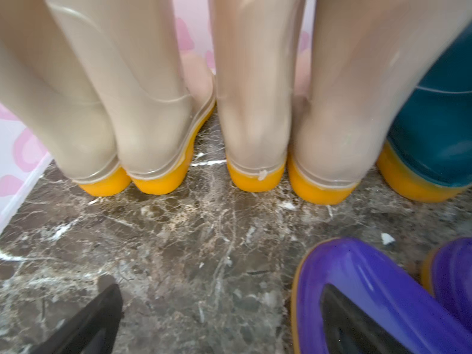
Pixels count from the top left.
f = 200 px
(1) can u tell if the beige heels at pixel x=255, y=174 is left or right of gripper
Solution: right
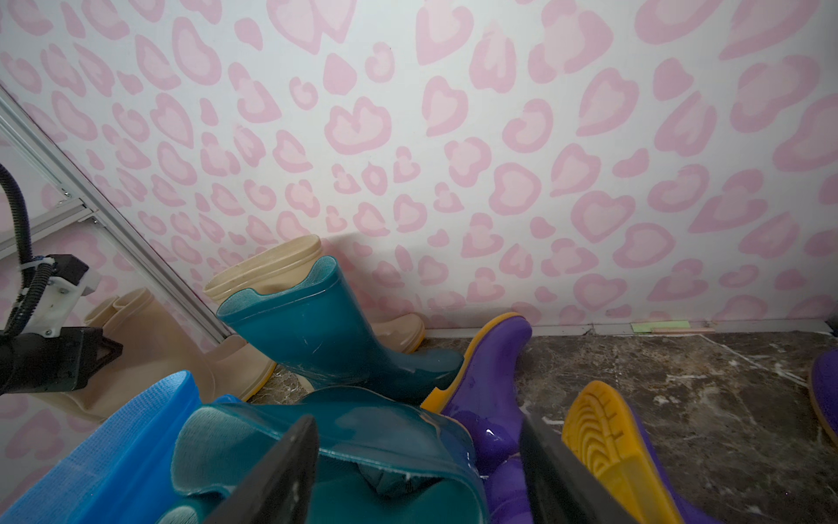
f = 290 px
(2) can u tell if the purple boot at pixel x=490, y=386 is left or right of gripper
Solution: right
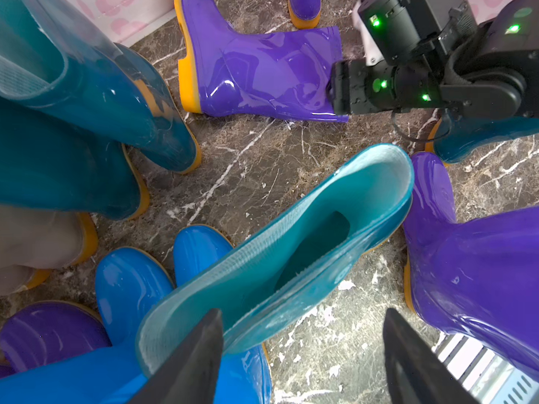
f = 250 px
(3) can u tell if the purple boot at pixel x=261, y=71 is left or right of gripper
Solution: left
